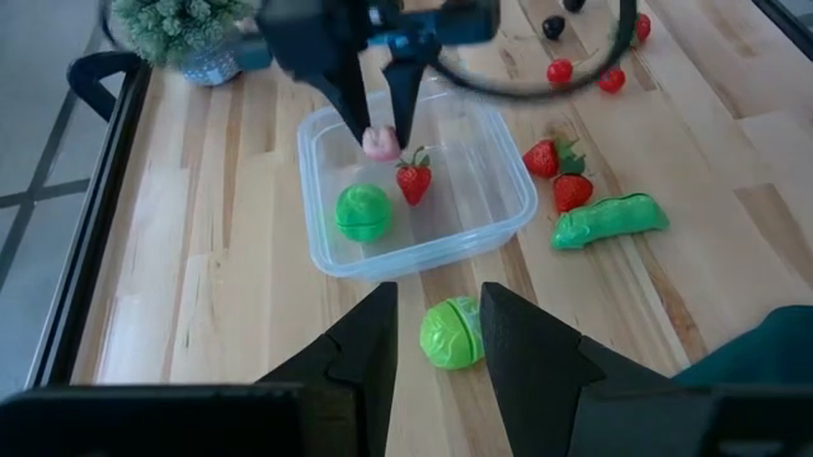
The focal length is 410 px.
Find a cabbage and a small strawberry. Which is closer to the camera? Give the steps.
Cabbage: at (447, 333), depth: about 29.1 cm
Small strawberry: at (413, 180), depth: about 36.3 cm
Comparison: 29.1 < 36.3
Closer to the camera: cabbage
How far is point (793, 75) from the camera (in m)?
0.398
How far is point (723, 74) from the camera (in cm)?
41.3
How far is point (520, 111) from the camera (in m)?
0.432
